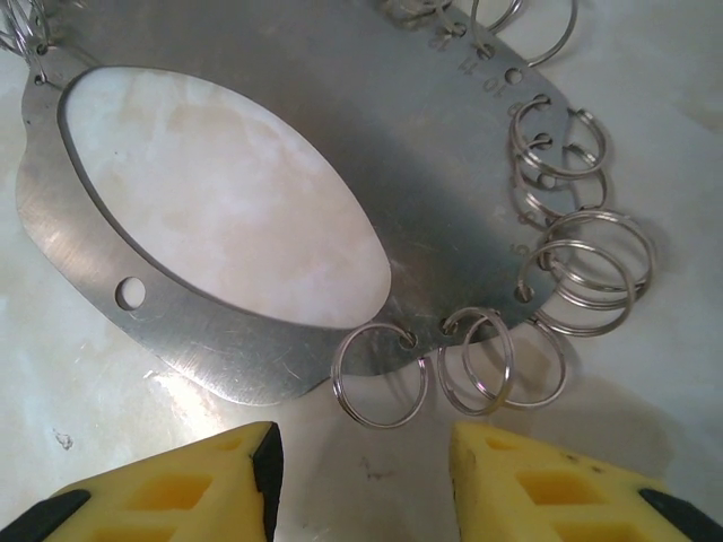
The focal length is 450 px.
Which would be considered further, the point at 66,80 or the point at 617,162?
the point at 66,80

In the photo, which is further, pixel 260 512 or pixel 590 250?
pixel 590 250

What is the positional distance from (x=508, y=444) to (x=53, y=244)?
130 mm

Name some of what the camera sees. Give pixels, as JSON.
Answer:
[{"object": "small rings", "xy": [588, 296]}]

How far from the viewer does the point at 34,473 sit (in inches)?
4.60

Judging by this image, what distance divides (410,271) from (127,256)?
7.8cm

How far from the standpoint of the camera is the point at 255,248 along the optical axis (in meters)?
0.116

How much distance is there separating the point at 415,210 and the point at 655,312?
0.193ft

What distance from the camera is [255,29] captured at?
0.411 feet

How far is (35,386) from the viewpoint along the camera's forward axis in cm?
12.1

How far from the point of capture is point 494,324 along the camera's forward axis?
0.322 feet

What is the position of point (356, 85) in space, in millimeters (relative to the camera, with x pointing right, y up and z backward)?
(-1, 51, -118)

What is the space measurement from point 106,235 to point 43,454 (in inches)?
2.40

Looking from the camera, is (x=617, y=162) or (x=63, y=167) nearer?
(x=617, y=162)

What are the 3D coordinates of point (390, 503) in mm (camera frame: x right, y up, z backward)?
(7, -52, -101)

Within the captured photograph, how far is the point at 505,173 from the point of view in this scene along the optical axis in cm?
10.8

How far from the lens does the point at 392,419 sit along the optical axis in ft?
0.341

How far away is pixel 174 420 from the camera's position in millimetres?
113
